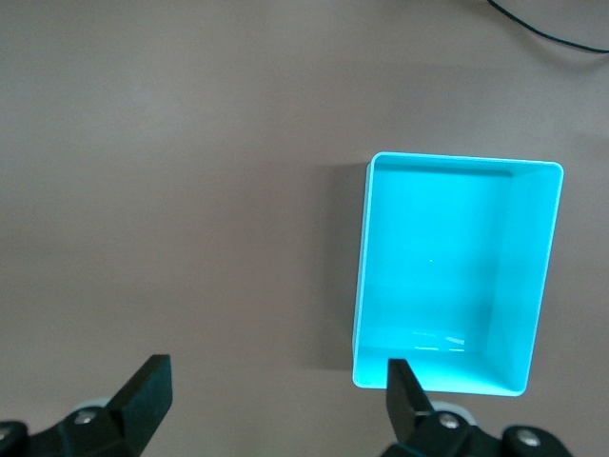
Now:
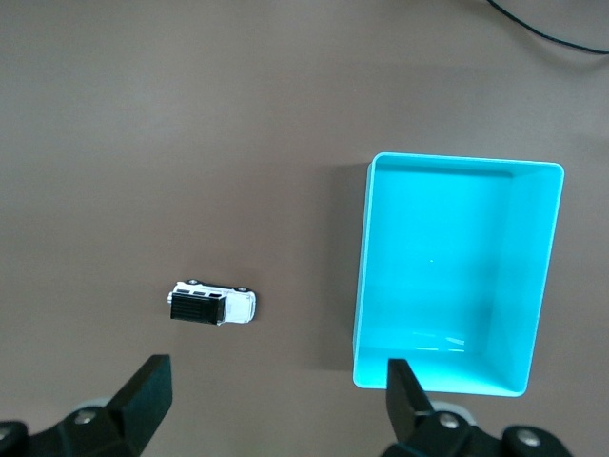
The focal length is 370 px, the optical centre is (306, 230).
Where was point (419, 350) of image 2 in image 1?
[419, 350]
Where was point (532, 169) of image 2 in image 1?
[531, 169]
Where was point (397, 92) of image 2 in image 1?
[396, 92]
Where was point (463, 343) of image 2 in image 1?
[463, 342]
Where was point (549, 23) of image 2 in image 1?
[548, 22]
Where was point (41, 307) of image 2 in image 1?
[40, 307]
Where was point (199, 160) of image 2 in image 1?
[198, 160]
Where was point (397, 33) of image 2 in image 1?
[396, 33]
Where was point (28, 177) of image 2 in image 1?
[26, 177]
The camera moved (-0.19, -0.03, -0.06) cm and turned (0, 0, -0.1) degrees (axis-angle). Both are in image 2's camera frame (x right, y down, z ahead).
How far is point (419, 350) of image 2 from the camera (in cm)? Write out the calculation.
Match in image 1: (419, 350)
Lens distortion: small
With the camera's turn undone = (419, 350) rotated by (0, 0, 0.1) degrees = (419, 350)
Disparity in x = 419 - 419 = 0 px, too small to triangulate
Estimated depth: about 60.2 cm
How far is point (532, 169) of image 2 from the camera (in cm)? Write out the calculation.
Match in image 1: (531, 169)
Lens distortion: small
With the camera's turn undone = (531, 169) rotated by (0, 0, 0.1) degrees = (531, 169)
Disparity in x = 531 - 532 = -1 px, too small to triangulate
Estimated depth: about 49.8 cm
